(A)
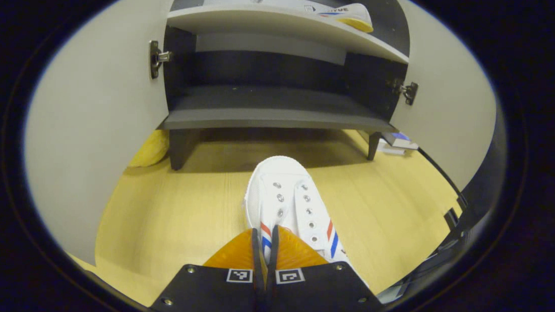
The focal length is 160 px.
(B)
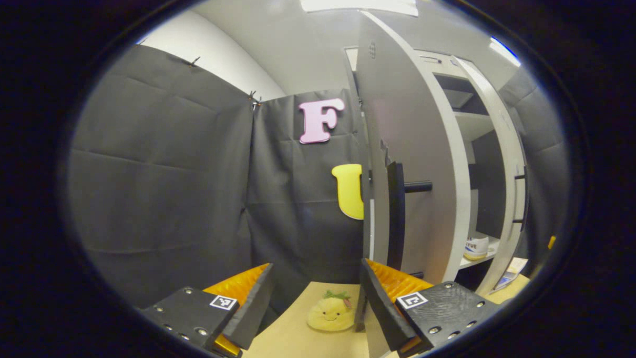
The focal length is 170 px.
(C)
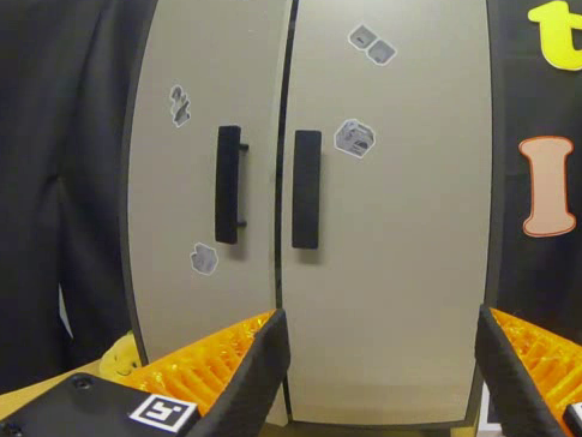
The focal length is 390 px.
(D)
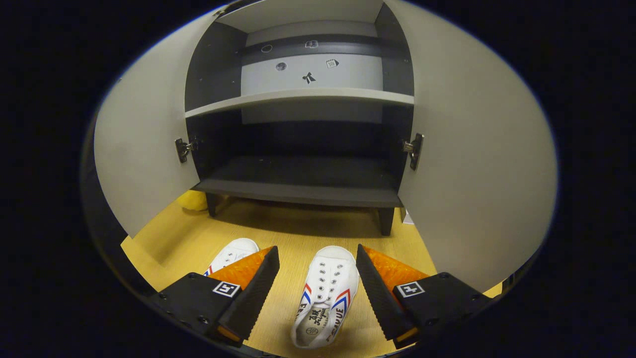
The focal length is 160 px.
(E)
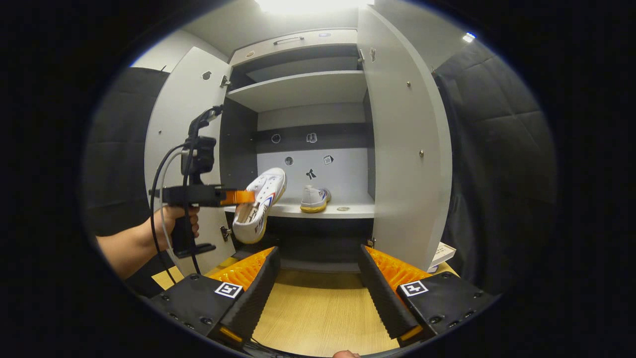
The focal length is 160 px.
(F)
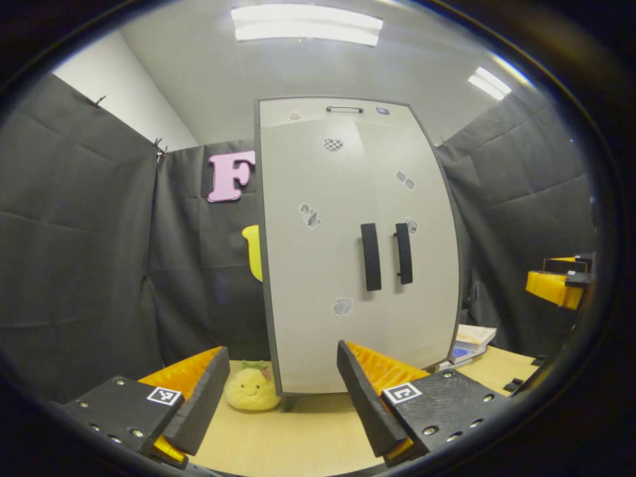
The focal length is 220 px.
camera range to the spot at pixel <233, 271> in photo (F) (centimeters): 99.5
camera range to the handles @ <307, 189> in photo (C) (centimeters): 42.4
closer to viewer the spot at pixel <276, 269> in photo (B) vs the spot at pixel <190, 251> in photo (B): spot at pixel <190, 251> in photo (B)
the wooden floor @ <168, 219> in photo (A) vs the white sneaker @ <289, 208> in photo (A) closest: white sneaker
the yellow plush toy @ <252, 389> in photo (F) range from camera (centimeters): 47.8
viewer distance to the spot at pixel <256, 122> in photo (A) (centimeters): 21.5
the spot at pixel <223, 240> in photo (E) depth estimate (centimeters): 42.7
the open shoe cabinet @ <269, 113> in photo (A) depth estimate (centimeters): 23.3
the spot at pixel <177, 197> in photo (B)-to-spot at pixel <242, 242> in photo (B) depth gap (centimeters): 33.0
